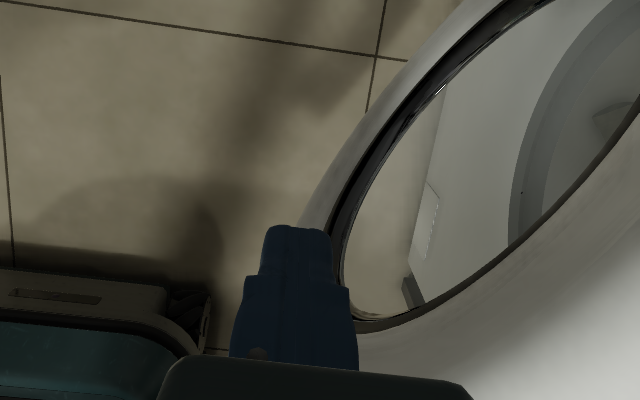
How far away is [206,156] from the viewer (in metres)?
0.826

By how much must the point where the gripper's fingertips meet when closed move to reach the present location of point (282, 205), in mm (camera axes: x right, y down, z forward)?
(-59, -7, 693)

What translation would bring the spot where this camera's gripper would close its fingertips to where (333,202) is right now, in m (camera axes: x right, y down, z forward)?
(0.021, -0.015, 0.302)

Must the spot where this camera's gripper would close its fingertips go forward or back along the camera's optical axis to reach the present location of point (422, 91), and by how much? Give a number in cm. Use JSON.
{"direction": "forward", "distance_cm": 30.4}

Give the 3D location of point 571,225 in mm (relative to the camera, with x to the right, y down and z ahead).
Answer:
(89, 9, 170)

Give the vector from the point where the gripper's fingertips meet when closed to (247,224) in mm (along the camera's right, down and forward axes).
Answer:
(-123, 27, 704)

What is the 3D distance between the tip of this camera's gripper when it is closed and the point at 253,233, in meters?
0.721

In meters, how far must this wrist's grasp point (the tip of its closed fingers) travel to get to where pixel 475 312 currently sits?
0.075

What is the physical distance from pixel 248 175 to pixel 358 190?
0.411 meters

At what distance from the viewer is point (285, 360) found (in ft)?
0.323

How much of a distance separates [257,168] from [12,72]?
417 mm

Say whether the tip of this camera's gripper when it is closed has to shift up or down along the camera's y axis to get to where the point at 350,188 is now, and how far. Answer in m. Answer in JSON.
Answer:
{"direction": "up", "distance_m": 0.028}

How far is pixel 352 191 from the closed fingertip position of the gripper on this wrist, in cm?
30.1

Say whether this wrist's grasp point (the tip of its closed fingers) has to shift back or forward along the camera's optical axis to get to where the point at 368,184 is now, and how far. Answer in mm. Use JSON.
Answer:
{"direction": "forward", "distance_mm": 299}

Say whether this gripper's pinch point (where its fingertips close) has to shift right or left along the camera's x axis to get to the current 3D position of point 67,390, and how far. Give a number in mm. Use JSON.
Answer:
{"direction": "left", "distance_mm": 344}

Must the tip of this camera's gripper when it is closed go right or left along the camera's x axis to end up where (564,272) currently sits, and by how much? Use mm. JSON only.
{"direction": "right", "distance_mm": 88}

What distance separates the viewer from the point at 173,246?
0.883m

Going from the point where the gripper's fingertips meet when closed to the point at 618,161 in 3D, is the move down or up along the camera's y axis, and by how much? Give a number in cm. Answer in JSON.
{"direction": "up", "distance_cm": 3.1}

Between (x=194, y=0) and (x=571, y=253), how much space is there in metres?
0.721

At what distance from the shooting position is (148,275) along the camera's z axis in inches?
35.50
